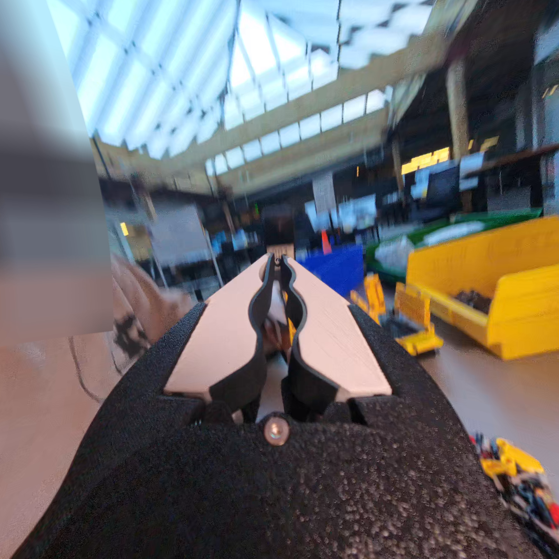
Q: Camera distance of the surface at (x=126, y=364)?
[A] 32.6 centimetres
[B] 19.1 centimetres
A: [A] 32.6 centimetres
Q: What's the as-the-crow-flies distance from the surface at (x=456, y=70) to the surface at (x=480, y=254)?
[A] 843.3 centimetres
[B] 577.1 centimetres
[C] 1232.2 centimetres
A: [B] 577.1 centimetres
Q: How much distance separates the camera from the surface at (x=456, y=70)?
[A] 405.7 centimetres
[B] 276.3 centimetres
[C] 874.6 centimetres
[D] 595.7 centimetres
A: [A] 405.7 centimetres
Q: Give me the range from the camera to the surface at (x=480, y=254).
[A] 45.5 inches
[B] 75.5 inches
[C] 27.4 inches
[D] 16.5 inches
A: [D] 16.5 inches
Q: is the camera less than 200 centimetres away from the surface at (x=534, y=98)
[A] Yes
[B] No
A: [B] No
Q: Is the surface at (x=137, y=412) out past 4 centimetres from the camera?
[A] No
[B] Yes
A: [B] Yes
